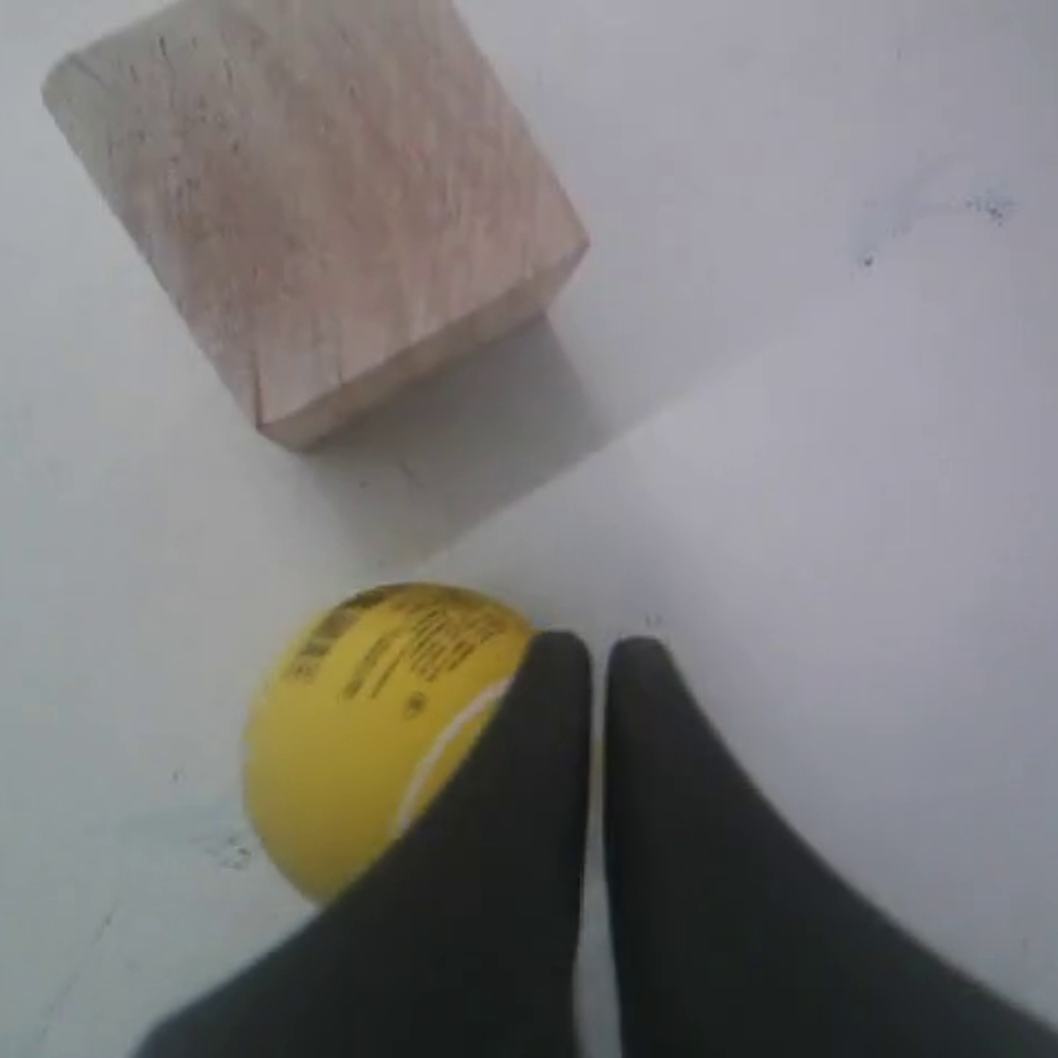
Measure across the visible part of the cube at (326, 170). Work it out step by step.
Physical size ≈ 6.1 cm
Opposite edges: (157, 275), (491, 70)
Size in pixels = √((491 - 157)² + (275 - 70)²) = 392 px
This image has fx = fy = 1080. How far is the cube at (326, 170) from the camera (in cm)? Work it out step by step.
Distance from the camera = focal length × physical size / size in pixels = 1080 × 6.1 / 392 = 16.8 cm
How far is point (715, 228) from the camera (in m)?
0.246
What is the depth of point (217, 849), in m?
0.213
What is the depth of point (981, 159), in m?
0.261
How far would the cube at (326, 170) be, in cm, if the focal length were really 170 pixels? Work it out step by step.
Distance from the camera = focal length × physical size / size in pixels = 170 × 6.1 / 392 = 2.6 cm
